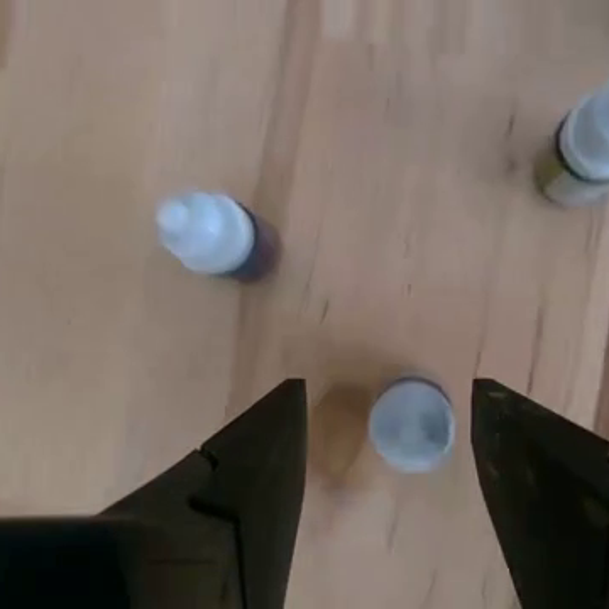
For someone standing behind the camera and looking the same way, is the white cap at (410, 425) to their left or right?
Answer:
right
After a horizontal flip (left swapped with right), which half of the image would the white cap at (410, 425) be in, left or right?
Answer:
left
